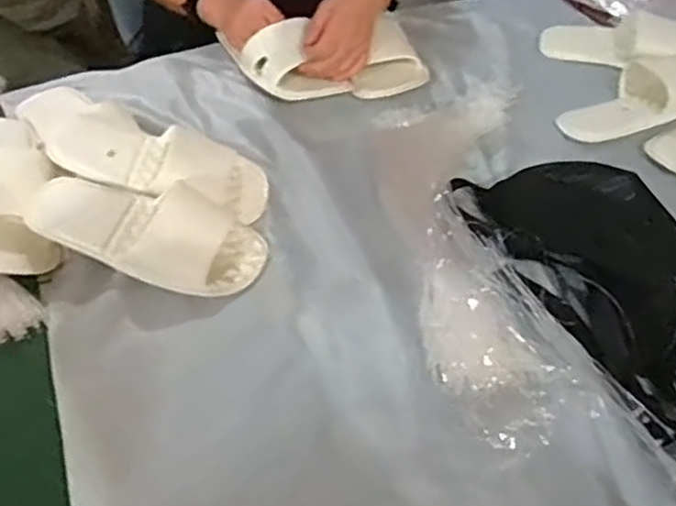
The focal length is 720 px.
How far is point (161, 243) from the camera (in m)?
0.70
